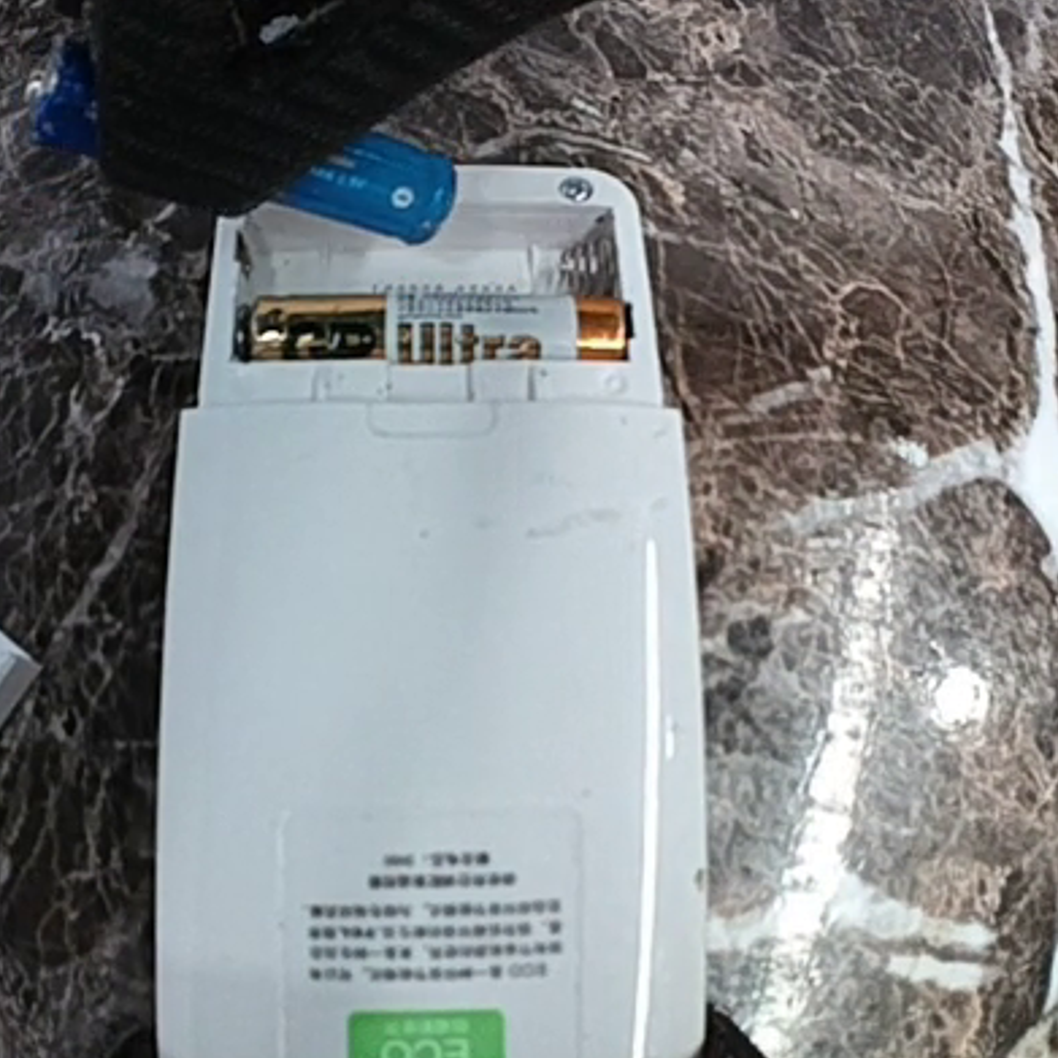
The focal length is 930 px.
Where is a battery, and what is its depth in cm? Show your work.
Location: (391, 326)
Edges: (242, 327), (629, 327)
Size in the image = 629 - 242 = 387 px
True size ≈ 4.3 cm
Depth = focal length · true size / size in the image = 930 · 4.3 / 387 = 10.3 cm
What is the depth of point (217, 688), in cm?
8.9
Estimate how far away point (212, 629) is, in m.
0.09
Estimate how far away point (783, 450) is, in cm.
11.2
